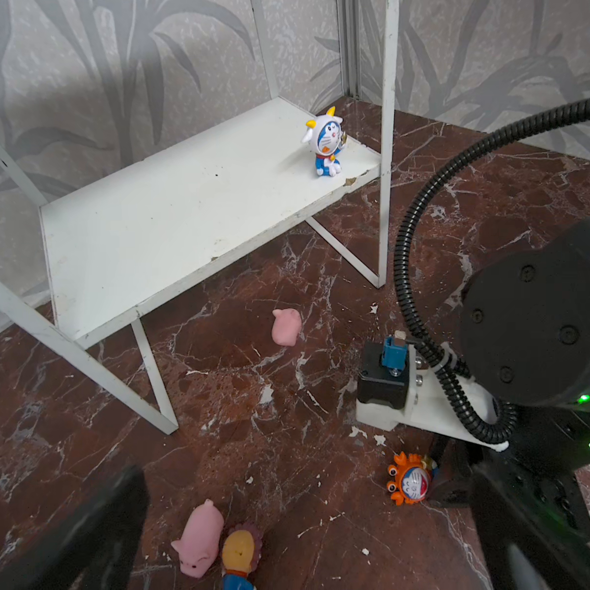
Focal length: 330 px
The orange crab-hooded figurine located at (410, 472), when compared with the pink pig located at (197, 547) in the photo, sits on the right.
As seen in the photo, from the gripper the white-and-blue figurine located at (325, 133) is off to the right.
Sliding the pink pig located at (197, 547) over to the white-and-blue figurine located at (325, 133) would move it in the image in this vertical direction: up.
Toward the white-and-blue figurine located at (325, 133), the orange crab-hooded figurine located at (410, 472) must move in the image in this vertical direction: up.
